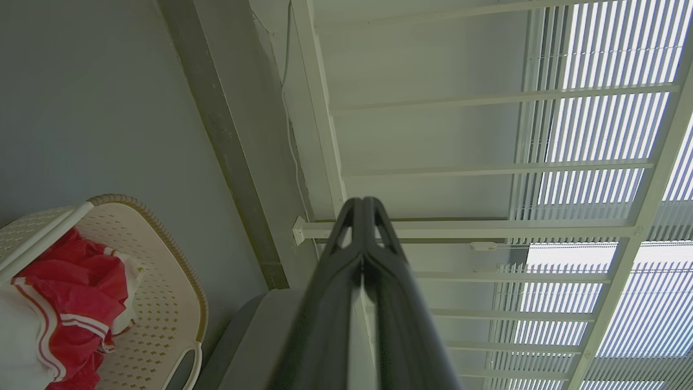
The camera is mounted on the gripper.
Is point 673,282 set back farther from the camera than point 170,24? True or false?
True
Distance from point 172,303 to point 170,24? Measure in cm. Number only.
52.4
What is the distance between the camera and the basket near 177,278? Measure in cm. Number only.
48.1
What distance separates point 163,332 from the camera? Measure in cm. Number only.
49.3
How distant is the basket near 177,278 from point 163,332? Measure in cm. Number only.
9.4
What's the range from the camera to point 494,86? Measure in cm. Number only.
82.5
Measure how much further back point 343,72 is relative to point 172,303. Measure in cm. Number only.
41.6
